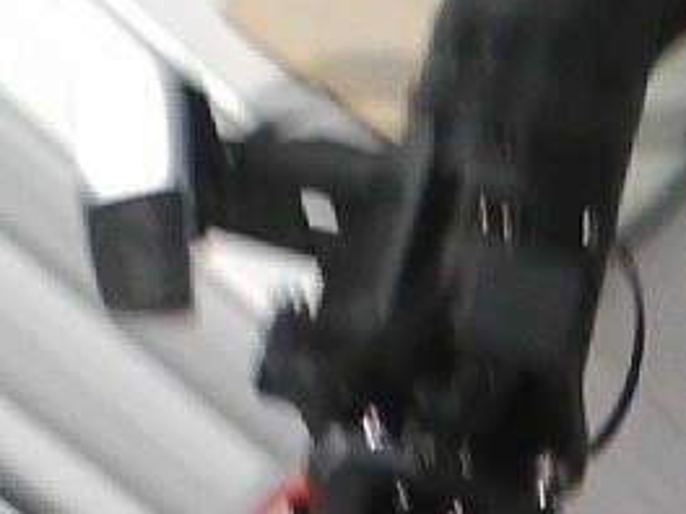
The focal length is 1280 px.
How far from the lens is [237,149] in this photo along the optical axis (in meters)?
0.275

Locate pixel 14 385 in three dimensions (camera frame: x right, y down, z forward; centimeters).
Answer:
(-23.2, 9.1, 89.6)

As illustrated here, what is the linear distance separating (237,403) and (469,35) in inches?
27.84

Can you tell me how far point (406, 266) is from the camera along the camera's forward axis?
26.7cm

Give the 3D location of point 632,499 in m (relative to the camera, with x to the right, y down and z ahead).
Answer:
(0.182, 0.153, 0.808)

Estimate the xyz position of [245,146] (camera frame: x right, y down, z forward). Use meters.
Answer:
(-0.021, -0.024, 0.275)

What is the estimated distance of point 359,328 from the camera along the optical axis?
0.870 ft

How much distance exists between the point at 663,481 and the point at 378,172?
571mm

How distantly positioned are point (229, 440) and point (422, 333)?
69.7 cm

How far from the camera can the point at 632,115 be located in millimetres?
292

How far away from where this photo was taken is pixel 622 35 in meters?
0.292

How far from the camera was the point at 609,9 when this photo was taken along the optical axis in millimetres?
292

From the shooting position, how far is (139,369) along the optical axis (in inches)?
36.00

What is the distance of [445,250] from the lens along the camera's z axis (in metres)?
0.269

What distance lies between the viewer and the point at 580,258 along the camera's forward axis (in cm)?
26.1
